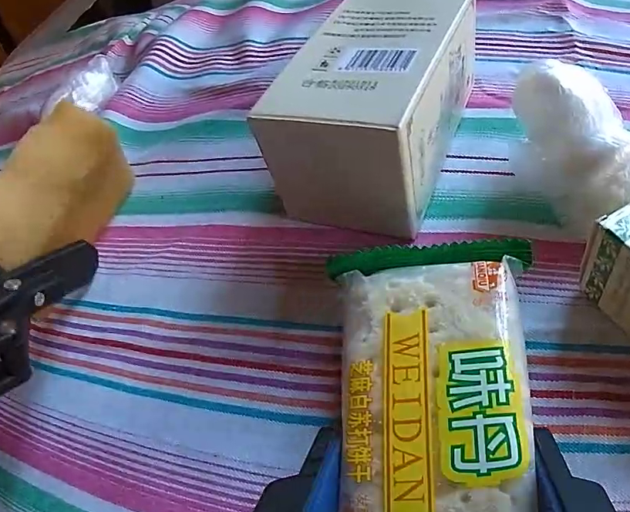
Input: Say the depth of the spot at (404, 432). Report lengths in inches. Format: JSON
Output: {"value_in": 4}
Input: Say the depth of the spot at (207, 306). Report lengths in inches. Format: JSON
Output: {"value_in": 7}
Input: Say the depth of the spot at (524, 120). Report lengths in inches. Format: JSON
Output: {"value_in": 6}
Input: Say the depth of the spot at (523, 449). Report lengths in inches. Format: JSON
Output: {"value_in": 4}
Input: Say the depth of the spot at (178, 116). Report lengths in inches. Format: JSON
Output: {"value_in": 10}
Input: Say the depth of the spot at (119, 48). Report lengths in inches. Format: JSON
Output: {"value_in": 14}
